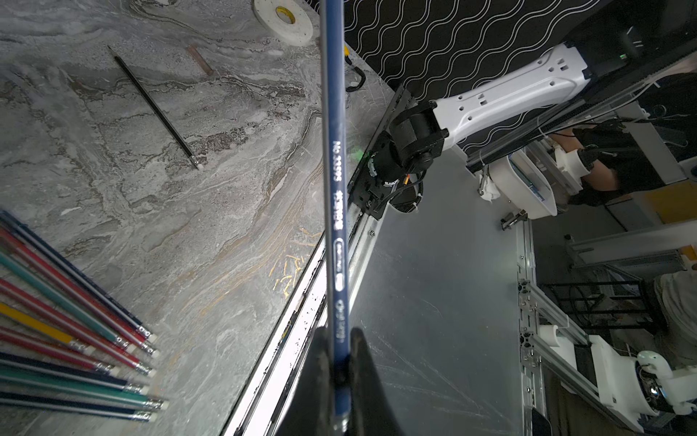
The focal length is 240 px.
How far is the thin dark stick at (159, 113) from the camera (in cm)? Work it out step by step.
Actual span ≈ 18.5 cm
Opposite edges: (109, 47), (201, 169)
Span in the image = √((201 − 109)² + (169 − 47)²) = 153 px
Distance = focal length × actual span ÷ span in the image = 240 × 18.5 ÷ 153 = 29.0 cm
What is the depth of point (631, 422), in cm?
56.0
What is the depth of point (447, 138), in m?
0.363
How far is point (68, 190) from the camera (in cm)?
24.4
